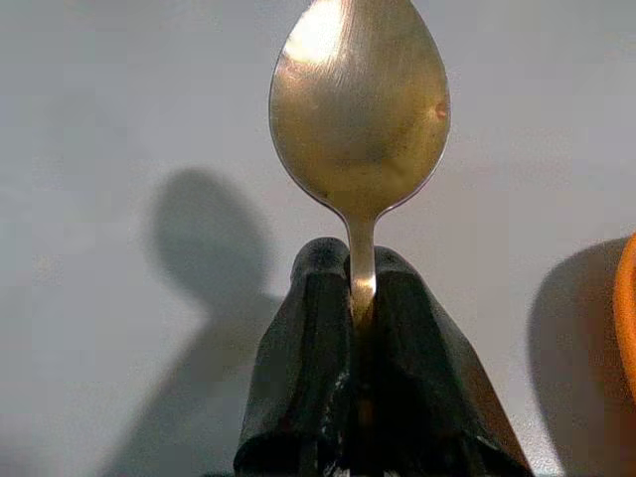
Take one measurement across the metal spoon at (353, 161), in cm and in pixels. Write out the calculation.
True span ≈ 3.9 cm
Opposite edges: (281, 161), (438, 161)
Span in the image = 438 - 281 = 157 px
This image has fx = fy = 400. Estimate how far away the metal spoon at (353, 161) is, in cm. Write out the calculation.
Distance = focal length · true span / span in the image = 400 · 3.9 / 157 = 9.9 cm
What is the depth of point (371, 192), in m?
0.098
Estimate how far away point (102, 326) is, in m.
0.111
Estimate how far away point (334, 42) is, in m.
0.099
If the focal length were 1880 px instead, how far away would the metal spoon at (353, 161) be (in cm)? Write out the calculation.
Distance = focal length · true span / span in the image = 1880 · 3.9 / 157 = 46.7 cm
